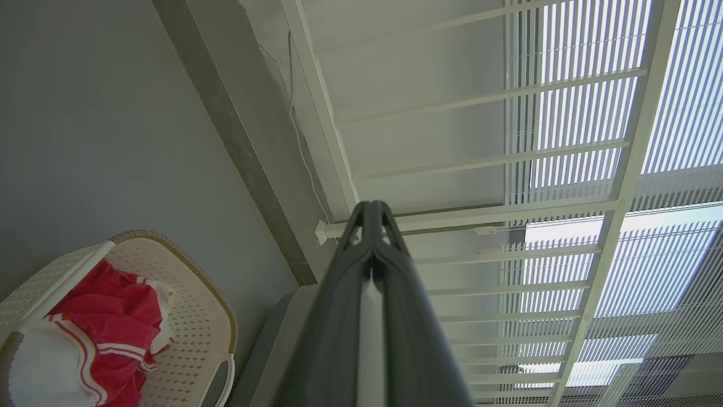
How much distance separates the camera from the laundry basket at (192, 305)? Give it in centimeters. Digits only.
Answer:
45.8
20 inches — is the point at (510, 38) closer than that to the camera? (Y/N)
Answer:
N
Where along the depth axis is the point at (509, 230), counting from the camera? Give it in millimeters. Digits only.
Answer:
1003
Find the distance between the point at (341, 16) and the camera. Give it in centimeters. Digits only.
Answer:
80.1
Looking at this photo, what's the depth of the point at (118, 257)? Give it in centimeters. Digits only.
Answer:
38.3
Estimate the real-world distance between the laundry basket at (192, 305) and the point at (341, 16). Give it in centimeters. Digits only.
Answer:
82.6
